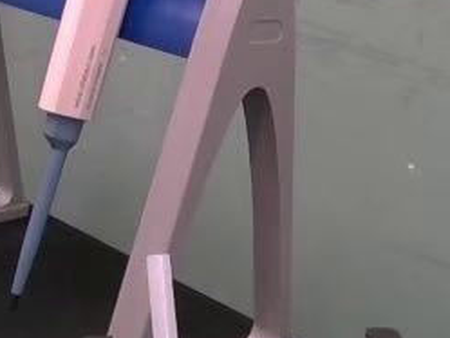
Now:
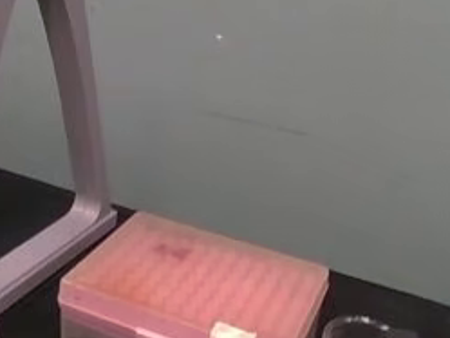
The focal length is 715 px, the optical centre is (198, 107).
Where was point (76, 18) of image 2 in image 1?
[283, 146]
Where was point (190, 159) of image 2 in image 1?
[366, 292]
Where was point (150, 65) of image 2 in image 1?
[334, 187]
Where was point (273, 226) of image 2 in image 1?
out of view
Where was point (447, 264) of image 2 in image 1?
out of view
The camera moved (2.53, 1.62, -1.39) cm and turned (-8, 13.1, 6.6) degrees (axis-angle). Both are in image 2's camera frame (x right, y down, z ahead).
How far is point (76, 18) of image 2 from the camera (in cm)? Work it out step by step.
In image 1: (283, 146)
Lens distortion: small
With the camera's turn undone = (283, 146) rotated by (8, -13.1, -6.6) degrees = (117, 45)
Parallax in x = 117 - 76 = 41 px
Pixels from centre = 117 - 198 = -81 px
Depth = (focal length * move right - pixels from centre * move ahead) / parallax = (715 * 2.53 - (-81) * (-1.39)) / 41 = (1808.95 - 112.59) / 41 = 1696.36 / 41 = 41.4 cm
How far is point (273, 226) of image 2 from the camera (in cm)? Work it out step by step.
In image 1: out of view, so can't triangulate
Estimated depth ~ 79.7 cm
